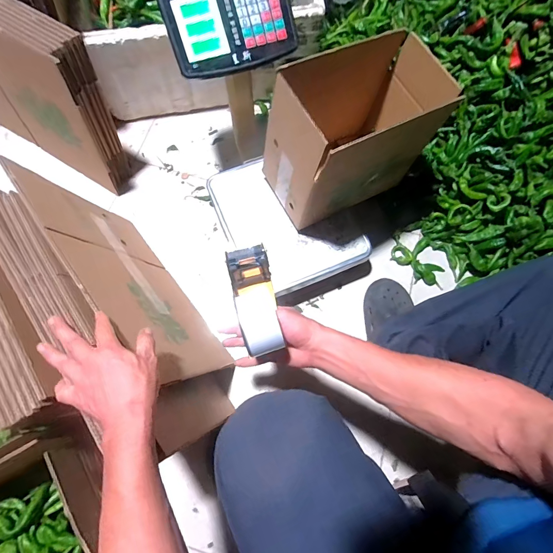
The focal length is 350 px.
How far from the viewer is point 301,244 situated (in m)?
0.786

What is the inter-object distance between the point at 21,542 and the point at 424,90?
1020mm

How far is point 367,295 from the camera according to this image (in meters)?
0.816

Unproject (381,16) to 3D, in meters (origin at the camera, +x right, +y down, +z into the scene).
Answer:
(0.295, -0.731, 0.981)

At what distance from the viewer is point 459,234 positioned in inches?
33.31

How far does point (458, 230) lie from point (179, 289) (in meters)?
0.685

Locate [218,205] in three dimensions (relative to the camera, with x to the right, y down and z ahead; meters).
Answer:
(-0.134, -0.165, 0.812)

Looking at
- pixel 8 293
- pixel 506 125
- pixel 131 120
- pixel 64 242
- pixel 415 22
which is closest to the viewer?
pixel 8 293

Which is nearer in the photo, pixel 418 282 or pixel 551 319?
pixel 551 319

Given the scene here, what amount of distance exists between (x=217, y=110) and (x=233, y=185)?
0.372 metres

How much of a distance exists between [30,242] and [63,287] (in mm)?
88

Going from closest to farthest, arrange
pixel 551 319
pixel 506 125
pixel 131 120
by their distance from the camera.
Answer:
pixel 551 319 < pixel 506 125 < pixel 131 120

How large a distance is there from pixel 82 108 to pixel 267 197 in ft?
1.371

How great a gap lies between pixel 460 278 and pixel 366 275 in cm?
23.7

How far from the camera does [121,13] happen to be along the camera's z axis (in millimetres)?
911

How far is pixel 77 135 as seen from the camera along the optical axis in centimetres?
78.1

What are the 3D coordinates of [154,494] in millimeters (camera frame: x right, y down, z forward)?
(-116, 207, 331)

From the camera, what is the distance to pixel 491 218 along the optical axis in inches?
32.01

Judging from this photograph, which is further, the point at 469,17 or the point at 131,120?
the point at 131,120

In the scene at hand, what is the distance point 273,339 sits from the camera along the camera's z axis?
443 mm

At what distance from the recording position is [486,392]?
0.365 meters

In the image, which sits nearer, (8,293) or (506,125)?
(8,293)

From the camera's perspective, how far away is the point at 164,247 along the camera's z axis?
2.855 feet
